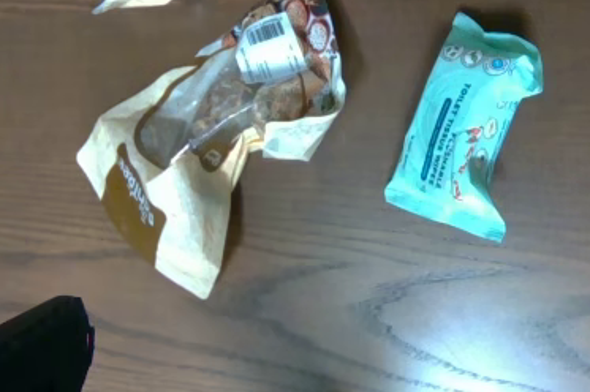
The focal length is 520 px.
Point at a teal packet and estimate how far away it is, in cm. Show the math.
Pixel: (489, 67)
Opposite edges: (441, 222), (513, 34)
Span in pixels = √((513 - 441)² + (222 - 34)²) = 201 px
Physical span ≈ 11.4 cm
Depth = focal length × physical span / span in pixels = 520 × 11.4 / 201 = 29.5 cm
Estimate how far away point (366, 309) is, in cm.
34.6
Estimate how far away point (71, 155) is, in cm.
39.6
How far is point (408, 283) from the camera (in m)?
0.339
